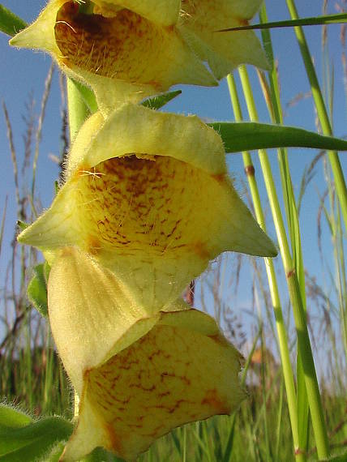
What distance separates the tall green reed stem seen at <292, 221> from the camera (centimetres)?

I'd estimate 15.3 cm.

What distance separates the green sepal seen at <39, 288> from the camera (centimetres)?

I'd estimate 12.7 cm.

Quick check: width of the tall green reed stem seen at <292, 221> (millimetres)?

I'd estimate 2 mm.

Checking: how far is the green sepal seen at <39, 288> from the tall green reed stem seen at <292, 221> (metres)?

My estimate is 0.050 m.

